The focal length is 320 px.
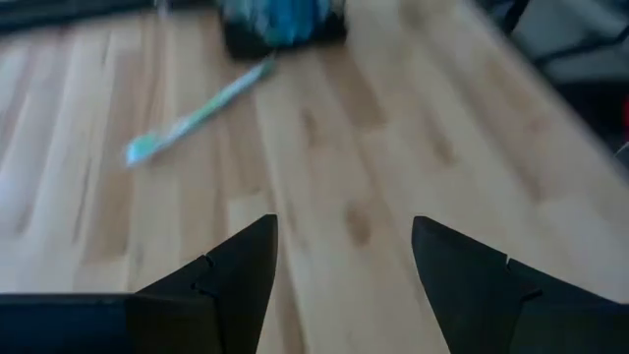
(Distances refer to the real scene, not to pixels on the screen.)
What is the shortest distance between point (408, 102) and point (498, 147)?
0.101m

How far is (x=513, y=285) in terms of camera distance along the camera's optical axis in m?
0.062

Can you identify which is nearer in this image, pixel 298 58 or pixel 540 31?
pixel 298 58

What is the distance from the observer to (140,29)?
438 mm

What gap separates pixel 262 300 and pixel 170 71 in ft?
1.240

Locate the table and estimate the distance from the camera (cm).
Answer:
(343, 231), 27.2 cm

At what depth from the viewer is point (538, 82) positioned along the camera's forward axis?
1.166ft

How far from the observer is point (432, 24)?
41.8cm

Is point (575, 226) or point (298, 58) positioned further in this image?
point (298, 58)

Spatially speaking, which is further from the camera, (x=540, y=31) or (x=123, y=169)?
(x=540, y=31)

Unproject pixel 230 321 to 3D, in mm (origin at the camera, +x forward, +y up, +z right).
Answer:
(68, -30, -18)

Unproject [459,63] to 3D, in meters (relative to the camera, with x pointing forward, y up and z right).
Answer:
(0.376, 0.139, 0.170)

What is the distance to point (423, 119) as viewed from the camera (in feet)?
1.096

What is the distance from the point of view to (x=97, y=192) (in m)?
0.302

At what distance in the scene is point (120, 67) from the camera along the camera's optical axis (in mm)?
396

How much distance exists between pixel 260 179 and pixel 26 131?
0.275 metres

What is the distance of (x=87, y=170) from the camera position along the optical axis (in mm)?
315

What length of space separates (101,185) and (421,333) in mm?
312
